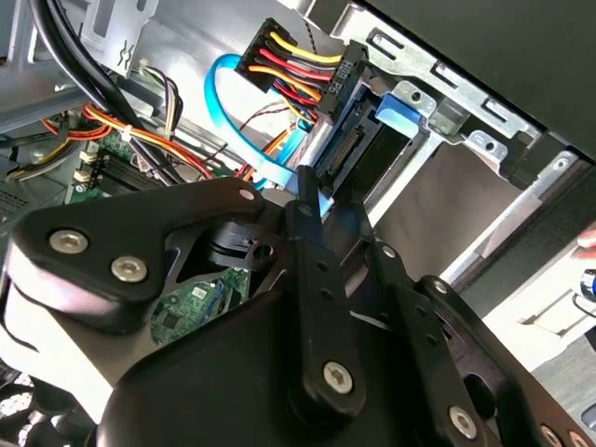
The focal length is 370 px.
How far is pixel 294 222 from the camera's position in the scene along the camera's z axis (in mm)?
111

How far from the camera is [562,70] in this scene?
0.114m

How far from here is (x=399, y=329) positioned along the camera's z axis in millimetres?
89

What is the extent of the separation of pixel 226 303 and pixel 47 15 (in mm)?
242

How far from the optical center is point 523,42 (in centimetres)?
11.1

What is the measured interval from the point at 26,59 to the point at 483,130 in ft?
0.740

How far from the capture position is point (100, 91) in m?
0.203

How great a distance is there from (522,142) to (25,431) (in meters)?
0.402

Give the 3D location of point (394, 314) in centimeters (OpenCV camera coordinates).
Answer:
(2.5, 2.4, 9.4)

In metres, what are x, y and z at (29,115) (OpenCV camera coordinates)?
(-0.156, -0.062, 0.212)

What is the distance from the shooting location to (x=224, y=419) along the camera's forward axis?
0.188 feet

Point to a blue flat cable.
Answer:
[216,100]

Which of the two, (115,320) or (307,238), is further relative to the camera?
(307,238)

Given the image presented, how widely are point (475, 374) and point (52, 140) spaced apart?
33.1 cm

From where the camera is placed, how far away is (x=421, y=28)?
112 mm

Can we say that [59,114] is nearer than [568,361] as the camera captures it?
Yes

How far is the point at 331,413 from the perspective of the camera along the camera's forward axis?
0.198 feet

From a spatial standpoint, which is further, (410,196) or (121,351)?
(410,196)
